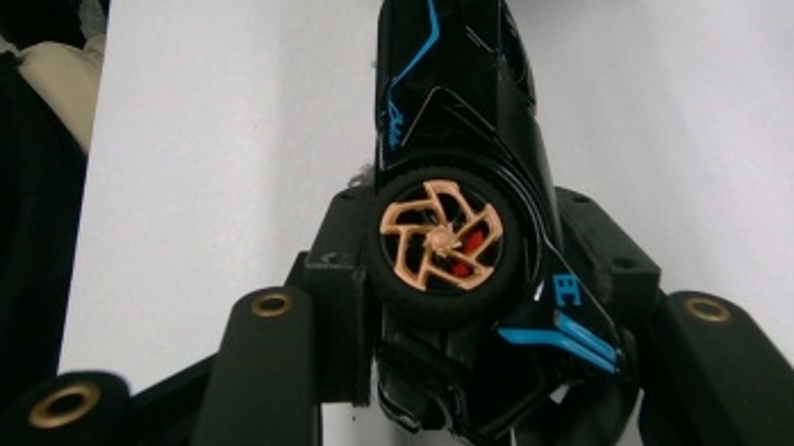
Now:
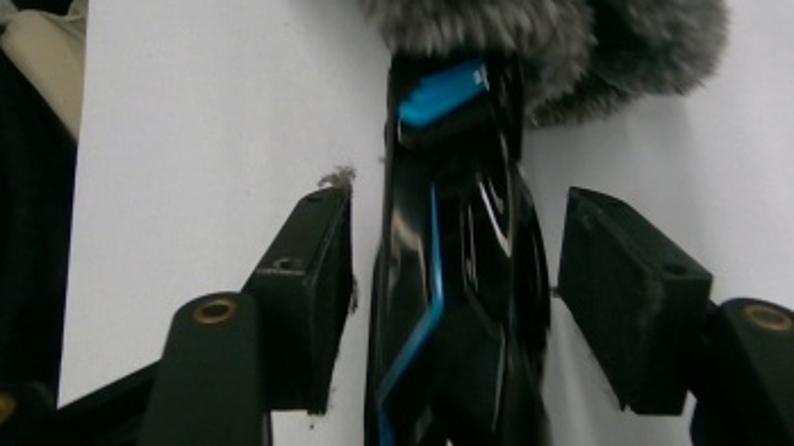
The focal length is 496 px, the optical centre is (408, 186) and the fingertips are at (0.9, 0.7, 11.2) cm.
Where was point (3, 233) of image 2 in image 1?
[10, 227]
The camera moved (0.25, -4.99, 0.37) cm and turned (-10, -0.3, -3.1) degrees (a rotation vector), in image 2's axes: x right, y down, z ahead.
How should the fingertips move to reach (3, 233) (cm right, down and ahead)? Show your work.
Match in image 1: (10, 227)
Lens distortion: small
Without the rotation = (10, 227) rotated by (10, 0.3, 3.1) degrees = (13, 119)
Parallax in y = 119 − 233 = -114 px
Pixels from centre = 119 − 186 = -67 px
Depth = (focal length × move down − pixels from centre × move ahead) ÷ parallax = (496 × (-4.99) − (-67) × 0.37) ÷ (-114) = (-2475.04 − (-24.79)) ÷ (-114) = -2450.25 ÷ (-114) = 21.5 cm
Right of the camera ≈ -17.8 cm
Down from the camera ≈ 2.1 cm
Offset = (right, down, depth) − fingertips = (-17.8, 2.1, 21.5) − (0.9, 0.7, 11.2) = (-18.7, 1.4, 10.3) cm
Between the fingers? no
